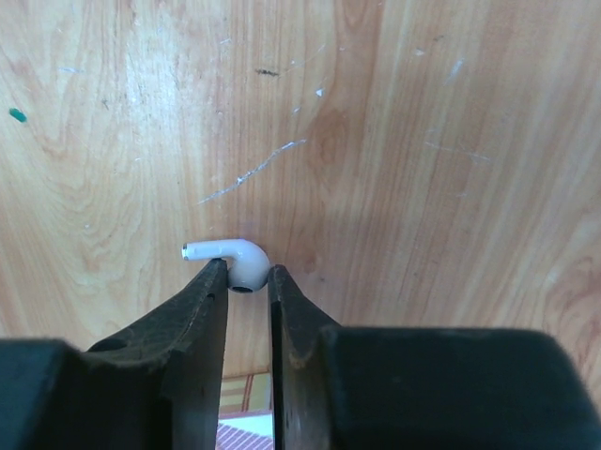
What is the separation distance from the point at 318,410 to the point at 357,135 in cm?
10.9

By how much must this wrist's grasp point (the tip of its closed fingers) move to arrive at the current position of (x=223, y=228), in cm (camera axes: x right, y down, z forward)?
(-0.9, -1.6, 0.2)

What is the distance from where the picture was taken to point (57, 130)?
133mm

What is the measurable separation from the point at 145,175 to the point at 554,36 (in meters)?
0.133

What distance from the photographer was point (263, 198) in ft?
0.472

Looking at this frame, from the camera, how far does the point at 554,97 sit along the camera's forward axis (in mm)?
127

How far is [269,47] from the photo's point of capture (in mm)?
120

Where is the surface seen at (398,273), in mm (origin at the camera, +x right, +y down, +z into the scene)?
(37, 18, 157)

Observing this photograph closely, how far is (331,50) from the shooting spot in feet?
0.396

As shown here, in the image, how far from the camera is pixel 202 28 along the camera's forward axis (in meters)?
0.118

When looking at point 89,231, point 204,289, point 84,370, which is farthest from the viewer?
point 89,231

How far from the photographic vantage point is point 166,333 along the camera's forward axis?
0.270 feet

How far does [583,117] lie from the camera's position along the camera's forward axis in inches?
5.09

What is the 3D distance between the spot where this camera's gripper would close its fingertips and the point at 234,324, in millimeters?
37

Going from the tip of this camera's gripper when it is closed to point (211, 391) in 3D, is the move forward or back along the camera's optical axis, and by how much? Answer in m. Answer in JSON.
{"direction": "back", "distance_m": 0.055}

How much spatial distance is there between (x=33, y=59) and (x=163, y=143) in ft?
0.160

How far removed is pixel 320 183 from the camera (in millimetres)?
141

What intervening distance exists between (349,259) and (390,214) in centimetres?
2.3

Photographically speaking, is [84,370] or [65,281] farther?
[65,281]

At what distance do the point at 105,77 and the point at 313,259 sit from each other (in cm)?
9.6

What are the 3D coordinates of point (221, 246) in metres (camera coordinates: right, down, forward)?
(-0.030, 0.008, 0.149)

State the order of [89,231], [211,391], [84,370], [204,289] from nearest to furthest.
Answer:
[84,370], [211,391], [204,289], [89,231]

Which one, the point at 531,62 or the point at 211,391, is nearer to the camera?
the point at 211,391

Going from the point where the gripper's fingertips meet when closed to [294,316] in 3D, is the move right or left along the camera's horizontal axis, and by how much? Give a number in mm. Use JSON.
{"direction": "right", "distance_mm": 18}

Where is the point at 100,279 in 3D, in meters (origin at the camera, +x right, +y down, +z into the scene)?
(-0.084, 0.023, 0.163)

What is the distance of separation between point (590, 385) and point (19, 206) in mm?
247

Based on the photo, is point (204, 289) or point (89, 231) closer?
point (204, 289)
